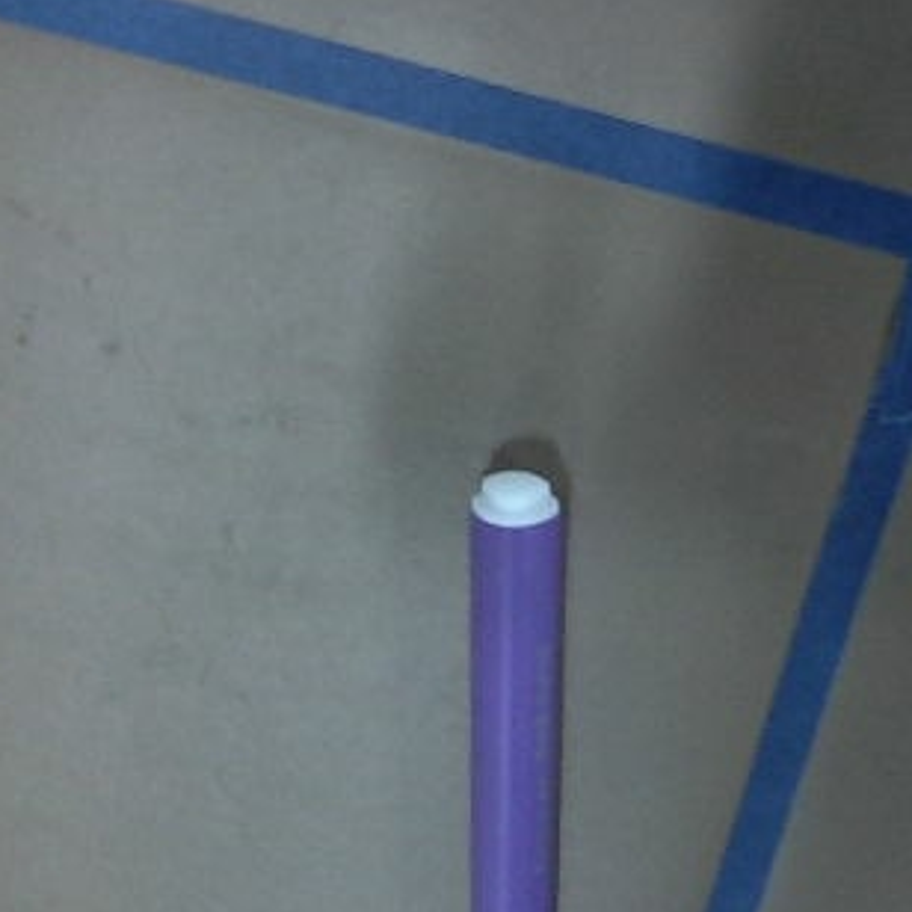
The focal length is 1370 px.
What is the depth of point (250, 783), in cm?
26.1
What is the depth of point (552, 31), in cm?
21.8
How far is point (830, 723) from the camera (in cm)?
25.6
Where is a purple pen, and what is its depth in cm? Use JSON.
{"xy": [513, 510], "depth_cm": 23.4}
